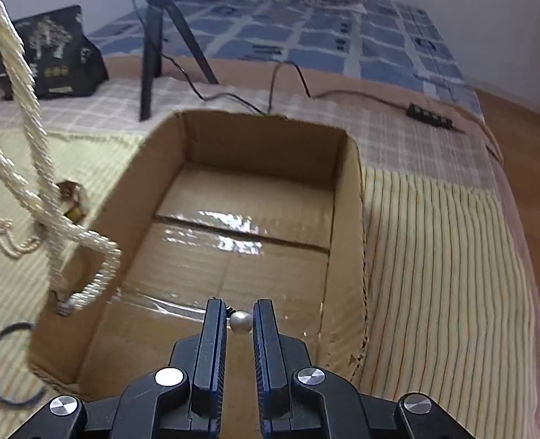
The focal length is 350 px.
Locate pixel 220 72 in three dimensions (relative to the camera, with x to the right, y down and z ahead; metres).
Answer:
(-0.076, -0.235, 0.514)

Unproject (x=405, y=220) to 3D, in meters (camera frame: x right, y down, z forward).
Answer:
(0.127, 0.001, 0.308)

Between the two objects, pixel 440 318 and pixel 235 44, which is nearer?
pixel 440 318

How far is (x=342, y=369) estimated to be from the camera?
175 mm

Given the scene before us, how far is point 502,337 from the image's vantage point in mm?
226

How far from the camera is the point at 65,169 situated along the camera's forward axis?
0.342 meters

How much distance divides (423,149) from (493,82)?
1407 mm

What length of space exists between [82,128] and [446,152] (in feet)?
1.561

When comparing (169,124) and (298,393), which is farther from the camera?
(169,124)

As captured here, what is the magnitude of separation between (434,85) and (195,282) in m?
0.593

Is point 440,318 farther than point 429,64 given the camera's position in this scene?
No

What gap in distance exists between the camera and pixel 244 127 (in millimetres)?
310

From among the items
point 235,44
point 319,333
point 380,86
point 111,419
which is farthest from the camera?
point 235,44

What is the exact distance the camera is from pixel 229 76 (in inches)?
19.91

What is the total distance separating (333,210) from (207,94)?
0.273 m

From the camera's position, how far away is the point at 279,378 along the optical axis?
0.078m

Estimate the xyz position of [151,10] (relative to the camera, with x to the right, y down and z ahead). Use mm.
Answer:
(-147, -273, 370)

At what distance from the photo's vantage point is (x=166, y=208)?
0.976 feet

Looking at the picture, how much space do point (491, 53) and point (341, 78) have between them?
4.212ft

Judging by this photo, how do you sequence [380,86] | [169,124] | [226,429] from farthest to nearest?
[380,86] → [169,124] → [226,429]

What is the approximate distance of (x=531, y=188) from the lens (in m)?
0.905

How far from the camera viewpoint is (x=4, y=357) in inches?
7.68
